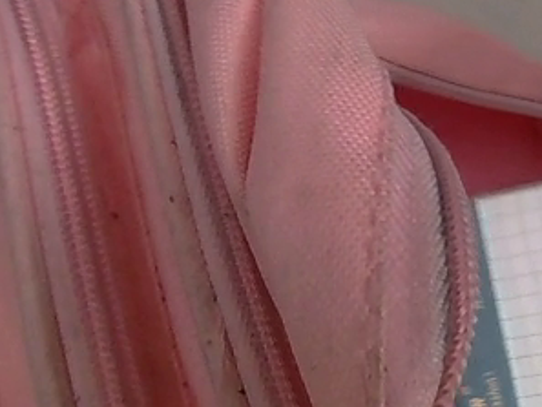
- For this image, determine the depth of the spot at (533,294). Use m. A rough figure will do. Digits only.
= 0.16
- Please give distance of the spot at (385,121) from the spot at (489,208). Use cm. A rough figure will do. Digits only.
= 8
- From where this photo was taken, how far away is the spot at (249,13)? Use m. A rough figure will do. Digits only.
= 0.11
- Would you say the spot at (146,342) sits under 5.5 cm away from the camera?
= No
